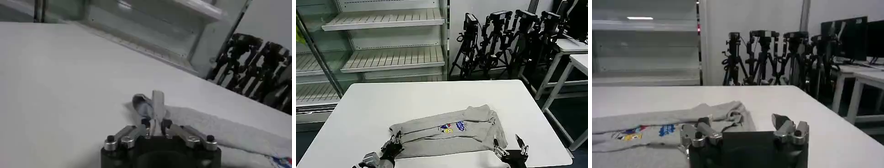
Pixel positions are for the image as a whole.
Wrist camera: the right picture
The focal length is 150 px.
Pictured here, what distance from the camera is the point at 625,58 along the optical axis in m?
1.314

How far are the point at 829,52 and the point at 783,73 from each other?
436 millimetres

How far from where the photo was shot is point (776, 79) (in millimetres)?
1410

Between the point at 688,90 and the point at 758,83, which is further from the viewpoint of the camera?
the point at 758,83

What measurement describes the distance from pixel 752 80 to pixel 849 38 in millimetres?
977

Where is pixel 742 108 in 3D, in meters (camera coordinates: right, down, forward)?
(0.009, 0.064, 0.455)

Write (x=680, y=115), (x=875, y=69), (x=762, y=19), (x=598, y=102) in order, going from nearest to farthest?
(x=680, y=115)
(x=598, y=102)
(x=875, y=69)
(x=762, y=19)

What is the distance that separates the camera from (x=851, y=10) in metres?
1.723

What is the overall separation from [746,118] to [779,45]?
1427 millimetres

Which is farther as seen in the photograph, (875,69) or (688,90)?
(875,69)

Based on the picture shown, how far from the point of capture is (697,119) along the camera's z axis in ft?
1.338

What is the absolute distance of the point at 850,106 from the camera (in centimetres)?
116.2

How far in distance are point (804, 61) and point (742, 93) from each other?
906 millimetres

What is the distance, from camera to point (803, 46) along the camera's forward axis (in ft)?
4.209

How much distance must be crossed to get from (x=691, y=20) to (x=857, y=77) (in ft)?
4.674

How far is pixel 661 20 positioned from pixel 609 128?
1219 mm

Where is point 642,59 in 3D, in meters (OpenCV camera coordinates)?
(-0.871, -0.245, 1.340)

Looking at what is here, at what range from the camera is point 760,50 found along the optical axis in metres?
1.582

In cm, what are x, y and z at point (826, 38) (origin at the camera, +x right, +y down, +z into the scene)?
(73.0, -41.2, 126.6)

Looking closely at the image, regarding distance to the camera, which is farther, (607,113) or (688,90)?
(688,90)

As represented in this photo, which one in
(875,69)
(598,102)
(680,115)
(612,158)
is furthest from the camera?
(875,69)

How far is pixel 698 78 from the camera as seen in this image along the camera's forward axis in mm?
1086

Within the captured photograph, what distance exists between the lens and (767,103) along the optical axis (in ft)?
1.740
